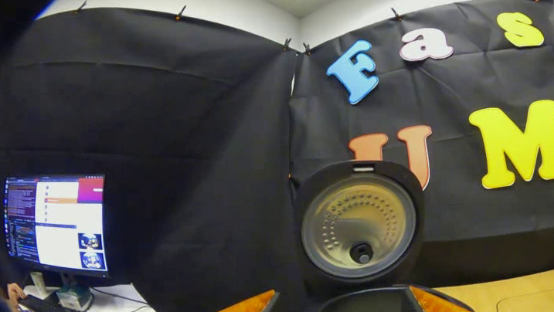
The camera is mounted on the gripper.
1. Need depth of pixel (344,79) from the camera. [cm] No need to be exact.
Estimated at 102 centimetres.
2. Need depth of pixel (488,227) from the camera. [cm] No need to be exact.
Estimated at 49 centimetres.
3. Need depth of pixel (323,258) from the camera. [cm] No need to be exact.
Estimated at 38 centimetres.
4. Need depth of pixel (220,45) from the camera. [cm] No need to be exact.
Estimated at 102 centimetres.
5. Need depth of pixel (189,202) from the camera. [cm] No need to be exact.
Estimated at 84 centimetres.
6. Need depth of pixel (309,99) from the camera. [cm] No need to be exact.
Estimated at 112 centimetres.
